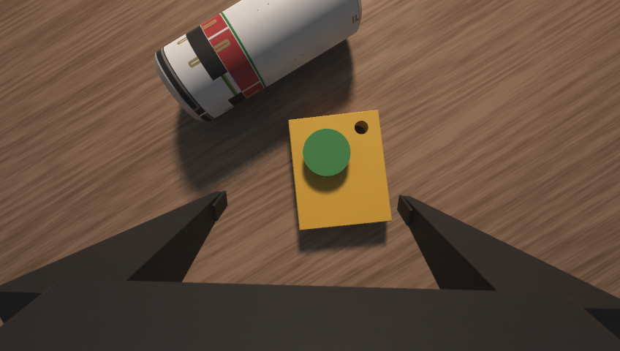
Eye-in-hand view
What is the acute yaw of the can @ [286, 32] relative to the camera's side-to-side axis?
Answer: 31°.
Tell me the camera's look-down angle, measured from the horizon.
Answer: 86°.
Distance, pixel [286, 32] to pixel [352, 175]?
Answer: 4.0 inches.
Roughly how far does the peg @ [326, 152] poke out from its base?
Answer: 0.4 inches.
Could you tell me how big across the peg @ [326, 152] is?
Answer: 1.3 inches.
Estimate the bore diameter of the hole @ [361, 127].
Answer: 0.4 inches.
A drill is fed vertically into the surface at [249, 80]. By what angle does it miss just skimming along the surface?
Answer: 24°.
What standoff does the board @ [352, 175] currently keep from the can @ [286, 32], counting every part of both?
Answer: 1.1 inches.
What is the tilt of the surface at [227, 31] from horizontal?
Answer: 2°.
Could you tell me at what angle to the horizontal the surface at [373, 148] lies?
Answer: 0°.
